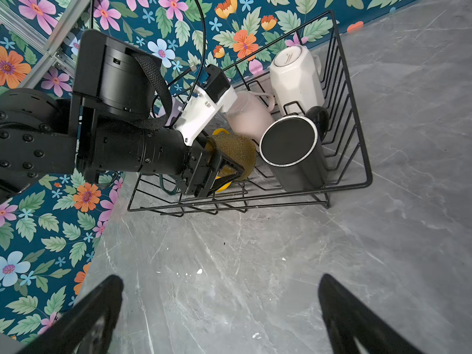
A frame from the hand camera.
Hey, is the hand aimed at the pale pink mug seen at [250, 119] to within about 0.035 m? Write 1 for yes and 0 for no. 0
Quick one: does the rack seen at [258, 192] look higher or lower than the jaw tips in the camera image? higher
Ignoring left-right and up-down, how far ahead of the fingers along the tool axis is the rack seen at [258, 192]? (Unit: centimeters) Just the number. 28.4
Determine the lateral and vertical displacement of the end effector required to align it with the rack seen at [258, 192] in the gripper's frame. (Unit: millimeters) right 88; down 134
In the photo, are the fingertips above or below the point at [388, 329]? above
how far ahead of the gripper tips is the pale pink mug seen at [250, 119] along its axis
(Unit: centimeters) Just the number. 30.1
